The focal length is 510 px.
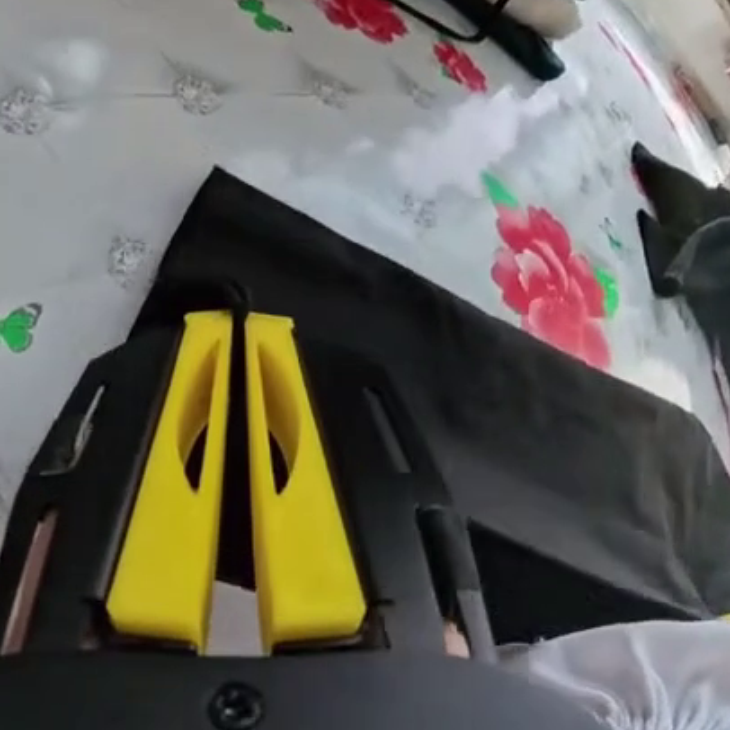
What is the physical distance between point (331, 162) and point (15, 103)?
0.269 meters

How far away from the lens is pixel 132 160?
314mm

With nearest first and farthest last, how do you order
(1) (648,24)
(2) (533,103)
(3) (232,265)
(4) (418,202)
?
(3) (232,265) < (4) (418,202) < (2) (533,103) < (1) (648,24)

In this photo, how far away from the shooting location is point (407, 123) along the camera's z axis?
518mm

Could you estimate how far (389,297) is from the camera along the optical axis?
1.377 feet

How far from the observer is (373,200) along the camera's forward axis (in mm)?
450

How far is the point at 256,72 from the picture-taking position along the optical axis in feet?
1.329

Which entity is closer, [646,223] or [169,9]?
[169,9]

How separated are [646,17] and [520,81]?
2162mm

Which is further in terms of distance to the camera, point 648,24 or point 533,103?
point 648,24

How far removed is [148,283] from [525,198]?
0.504 meters

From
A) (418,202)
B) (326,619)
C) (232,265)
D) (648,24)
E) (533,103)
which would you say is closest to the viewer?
(326,619)

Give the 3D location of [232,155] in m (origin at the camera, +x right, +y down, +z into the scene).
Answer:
(-0.100, -0.165, 0.368)

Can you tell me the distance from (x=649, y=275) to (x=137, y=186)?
2.847ft

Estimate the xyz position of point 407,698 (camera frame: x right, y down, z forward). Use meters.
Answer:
(0.007, 0.039, 0.054)

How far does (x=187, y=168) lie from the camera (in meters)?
0.341

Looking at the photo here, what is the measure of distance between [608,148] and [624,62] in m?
0.788

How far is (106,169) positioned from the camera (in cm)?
30.1

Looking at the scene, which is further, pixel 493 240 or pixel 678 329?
pixel 678 329

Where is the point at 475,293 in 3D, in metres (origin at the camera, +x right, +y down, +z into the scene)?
(0.111, -0.069, 0.503)

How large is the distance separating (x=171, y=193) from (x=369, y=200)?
0.187 metres

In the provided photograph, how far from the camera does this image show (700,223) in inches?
36.79

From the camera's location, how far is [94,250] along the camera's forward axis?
0.285m
